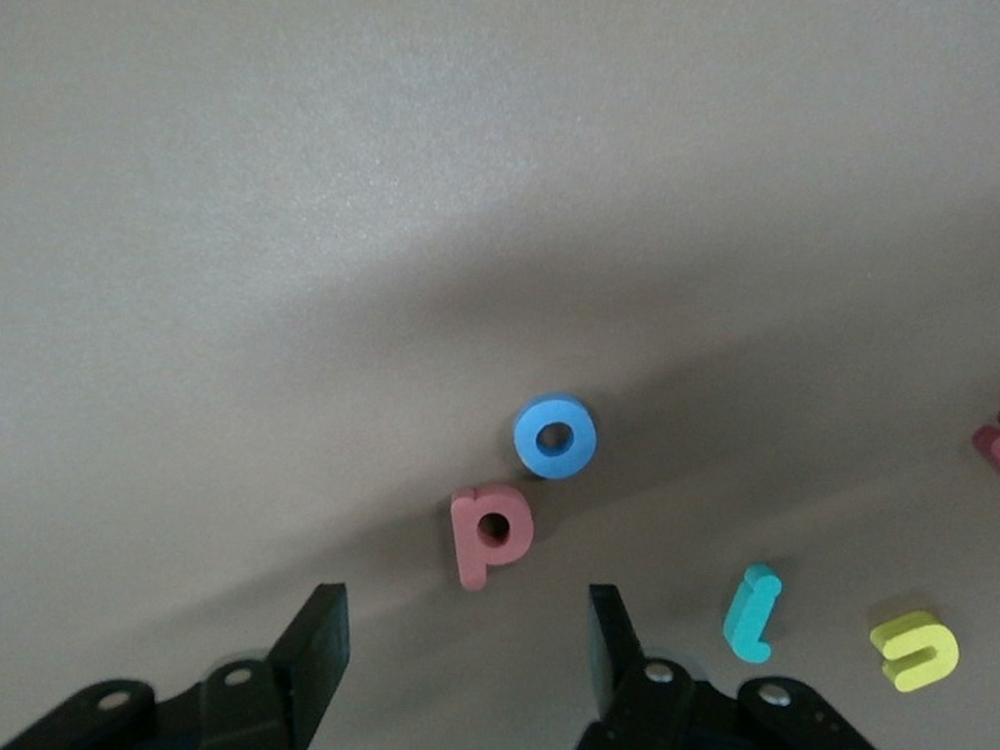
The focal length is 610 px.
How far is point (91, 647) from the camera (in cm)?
20.0
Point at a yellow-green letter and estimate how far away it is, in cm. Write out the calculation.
Pixel: (916, 649)
Endpoints: (881, 664), (953, 634)
Size in pixels = √((953 - 881)² + (664 - 634)²) = 78 px
True size ≈ 2.5 cm
Depth = focal length · true size / size in pixels = 610 · 2.5 / 78 = 19.6 cm
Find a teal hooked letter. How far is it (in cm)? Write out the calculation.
Pixel: (752, 613)
Endpoints: (743, 659), (761, 564)
Size in pixels = √((761 - 743)² + (659 - 564)²) = 97 px
True size ≈ 3.3 cm
Depth = focal length · true size / size in pixels = 610 · 3.3 / 97 = 20.8 cm
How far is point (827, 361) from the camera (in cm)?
18.6
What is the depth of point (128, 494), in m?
0.188
